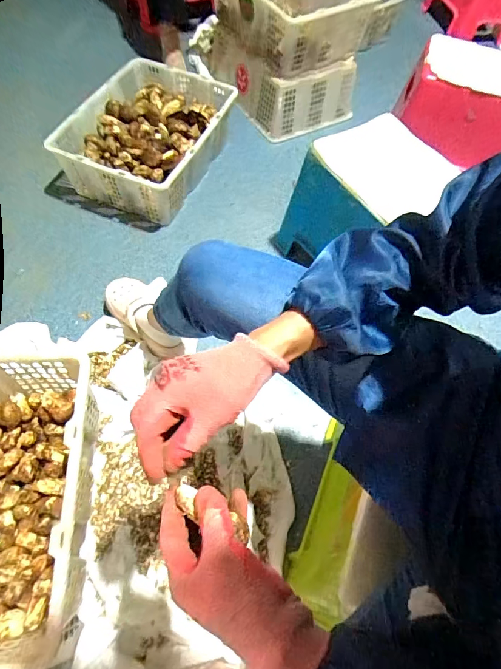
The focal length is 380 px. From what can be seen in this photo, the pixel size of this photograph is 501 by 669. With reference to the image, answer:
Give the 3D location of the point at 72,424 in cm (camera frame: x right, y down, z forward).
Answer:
(-22.1, 11.2, 47.4)

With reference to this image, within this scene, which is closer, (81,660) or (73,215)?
(81,660)

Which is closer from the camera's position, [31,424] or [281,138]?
[31,424]

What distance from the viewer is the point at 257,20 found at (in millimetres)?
1258

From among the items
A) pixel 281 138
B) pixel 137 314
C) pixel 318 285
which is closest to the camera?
pixel 318 285

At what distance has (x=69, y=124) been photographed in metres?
0.959

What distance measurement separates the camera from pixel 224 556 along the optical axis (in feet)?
0.885

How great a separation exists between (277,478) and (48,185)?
97.5cm

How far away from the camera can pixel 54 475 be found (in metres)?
0.525

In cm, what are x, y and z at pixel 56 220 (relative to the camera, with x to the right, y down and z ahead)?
(-51.6, -30.4, 101.7)

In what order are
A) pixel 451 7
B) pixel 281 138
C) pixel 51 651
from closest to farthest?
1. pixel 51 651
2. pixel 281 138
3. pixel 451 7

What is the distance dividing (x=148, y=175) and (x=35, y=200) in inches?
13.31

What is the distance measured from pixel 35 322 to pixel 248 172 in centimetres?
73.8

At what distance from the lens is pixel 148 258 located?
3.221ft

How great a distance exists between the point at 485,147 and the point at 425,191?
0.570 ft

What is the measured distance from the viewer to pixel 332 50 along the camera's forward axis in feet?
3.687

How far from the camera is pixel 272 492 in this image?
750 mm

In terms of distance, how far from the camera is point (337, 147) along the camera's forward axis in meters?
0.861

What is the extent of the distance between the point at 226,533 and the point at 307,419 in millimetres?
560

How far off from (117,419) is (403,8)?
186.4 centimetres

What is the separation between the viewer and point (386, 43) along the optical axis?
1.576 m

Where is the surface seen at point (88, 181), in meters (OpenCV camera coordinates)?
(-0.422, -0.398, 0.997)

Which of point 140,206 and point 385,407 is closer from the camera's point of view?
point 385,407
